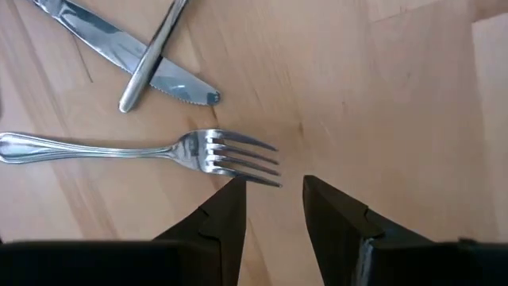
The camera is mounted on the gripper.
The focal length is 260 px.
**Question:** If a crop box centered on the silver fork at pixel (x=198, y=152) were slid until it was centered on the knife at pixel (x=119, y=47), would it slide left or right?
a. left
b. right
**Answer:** a

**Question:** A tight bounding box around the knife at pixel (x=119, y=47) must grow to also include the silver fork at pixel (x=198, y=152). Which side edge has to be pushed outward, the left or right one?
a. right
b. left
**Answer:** a

